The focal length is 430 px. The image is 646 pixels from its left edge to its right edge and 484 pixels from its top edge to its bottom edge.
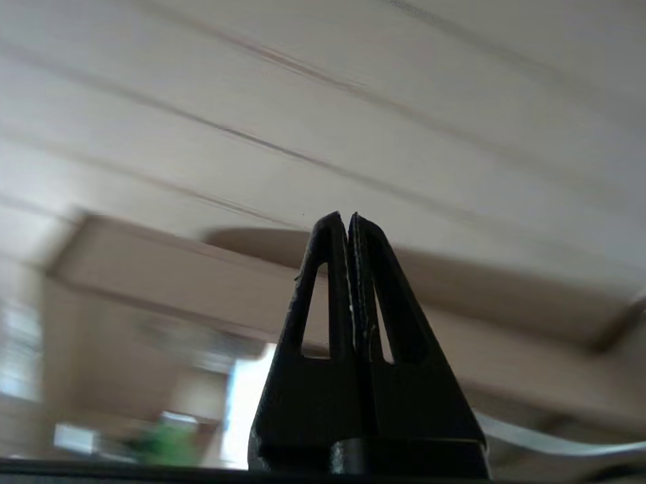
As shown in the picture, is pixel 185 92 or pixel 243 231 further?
pixel 243 231

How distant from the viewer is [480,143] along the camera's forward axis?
67.3cm

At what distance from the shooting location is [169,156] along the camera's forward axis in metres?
0.654

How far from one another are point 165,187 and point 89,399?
55.2cm

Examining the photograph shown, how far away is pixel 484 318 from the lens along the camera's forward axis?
36.67 inches

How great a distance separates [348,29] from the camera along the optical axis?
1.832 feet

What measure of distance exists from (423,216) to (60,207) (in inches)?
23.98

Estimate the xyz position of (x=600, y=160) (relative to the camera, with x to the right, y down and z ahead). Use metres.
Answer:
(0.441, -0.130, 0.704)

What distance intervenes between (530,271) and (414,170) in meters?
0.345

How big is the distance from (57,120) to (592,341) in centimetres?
114.2

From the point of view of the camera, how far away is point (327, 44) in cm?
56.7

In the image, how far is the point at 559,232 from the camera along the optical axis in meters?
0.794

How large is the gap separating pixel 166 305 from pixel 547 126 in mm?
609

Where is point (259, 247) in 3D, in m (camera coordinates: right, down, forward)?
(-0.115, 0.010, 0.776)

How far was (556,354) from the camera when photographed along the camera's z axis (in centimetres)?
89.4

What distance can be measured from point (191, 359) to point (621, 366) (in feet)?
2.840

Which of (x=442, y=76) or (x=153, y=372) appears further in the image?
(x=153, y=372)

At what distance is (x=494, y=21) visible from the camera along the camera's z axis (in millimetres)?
564

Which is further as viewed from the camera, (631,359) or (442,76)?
(631,359)

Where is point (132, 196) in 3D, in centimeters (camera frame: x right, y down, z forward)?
(-31.0, -7.4, 69.4)

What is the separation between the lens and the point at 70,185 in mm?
674
